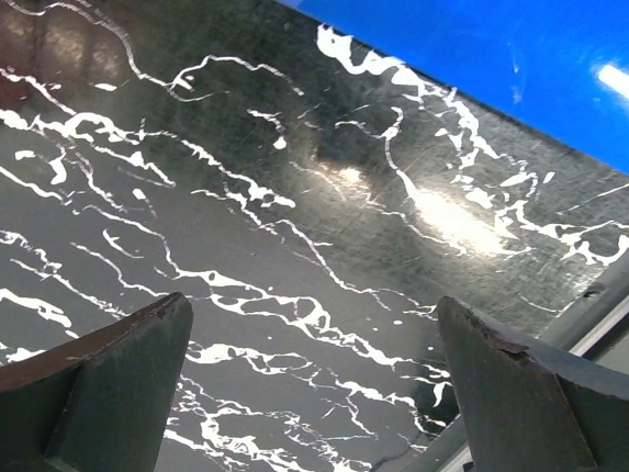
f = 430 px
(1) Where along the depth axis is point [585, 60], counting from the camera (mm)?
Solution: roughly 174 millimeters
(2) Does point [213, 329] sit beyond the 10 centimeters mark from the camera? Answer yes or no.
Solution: yes
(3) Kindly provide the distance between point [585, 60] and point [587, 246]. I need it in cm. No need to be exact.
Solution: roughly 11 centimeters
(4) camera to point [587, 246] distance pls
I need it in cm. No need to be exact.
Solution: roughly 24 centimeters
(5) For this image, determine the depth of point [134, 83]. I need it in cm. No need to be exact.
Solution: roughly 22 centimeters
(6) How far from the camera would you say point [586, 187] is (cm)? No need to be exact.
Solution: roughly 22 centimeters
